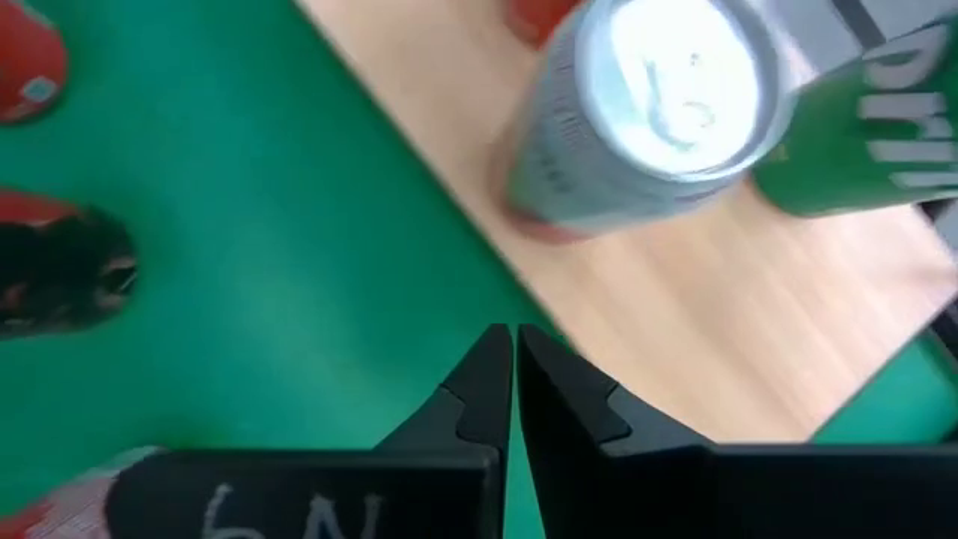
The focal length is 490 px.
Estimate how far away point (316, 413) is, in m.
0.267
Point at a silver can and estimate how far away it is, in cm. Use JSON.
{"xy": [656, 113], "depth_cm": 11.7}
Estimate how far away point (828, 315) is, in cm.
25.6
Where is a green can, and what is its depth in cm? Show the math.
Pixel: (862, 156)
Opposite edges: (851, 64), (871, 206)
Apparent size = sqrt((871 - 851)**2 + (206 - 64)**2) = 143 px
Actual size ~ 5.8 cm
Depth = focal length * actual size / apparent size = 490 * 5.8 / 143 = 19.9 cm
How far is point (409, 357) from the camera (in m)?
0.274
